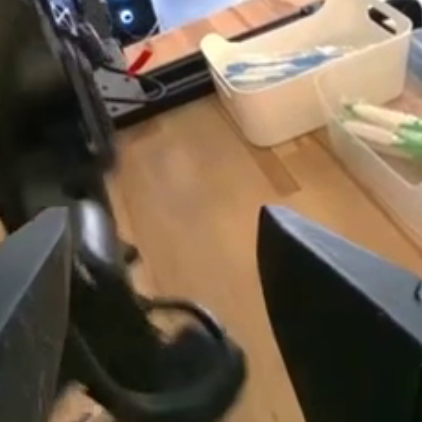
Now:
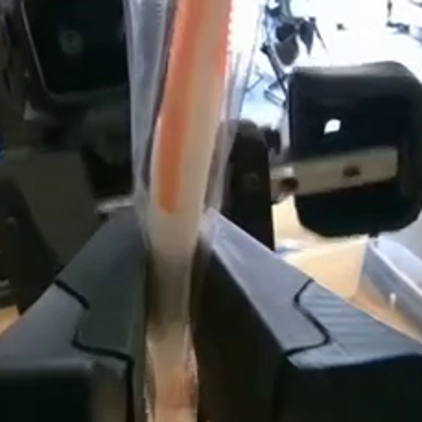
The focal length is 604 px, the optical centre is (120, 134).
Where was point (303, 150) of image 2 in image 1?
moved
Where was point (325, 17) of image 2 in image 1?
out of view
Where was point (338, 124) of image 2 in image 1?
moved
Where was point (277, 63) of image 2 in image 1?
out of view
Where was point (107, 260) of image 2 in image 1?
on the gripper
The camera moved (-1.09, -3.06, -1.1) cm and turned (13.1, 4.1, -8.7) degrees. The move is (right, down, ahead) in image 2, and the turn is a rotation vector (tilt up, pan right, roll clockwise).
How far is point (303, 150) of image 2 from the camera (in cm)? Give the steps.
Same point in image 1: it moved, so can't triangulate
Depth ≈ 19.3 cm
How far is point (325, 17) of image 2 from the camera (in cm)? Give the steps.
Same point in image 1: out of view, so can't triangulate
Depth ≈ 423.7 cm
